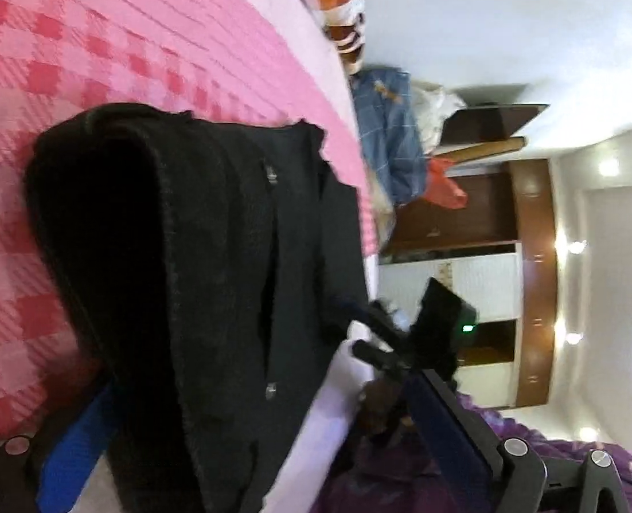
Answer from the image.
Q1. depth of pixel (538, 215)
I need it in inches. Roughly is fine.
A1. It's about 137 inches away.

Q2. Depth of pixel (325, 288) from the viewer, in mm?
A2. It's roughly 368 millimetres from the lens.

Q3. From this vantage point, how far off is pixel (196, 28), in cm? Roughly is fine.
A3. 19 centimetres or so.

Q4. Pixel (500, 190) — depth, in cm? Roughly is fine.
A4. Roughly 358 centimetres from the viewpoint.

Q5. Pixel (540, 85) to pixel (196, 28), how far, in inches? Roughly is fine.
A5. Roughly 72 inches in a straight line.

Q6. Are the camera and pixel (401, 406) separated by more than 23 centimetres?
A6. Yep.

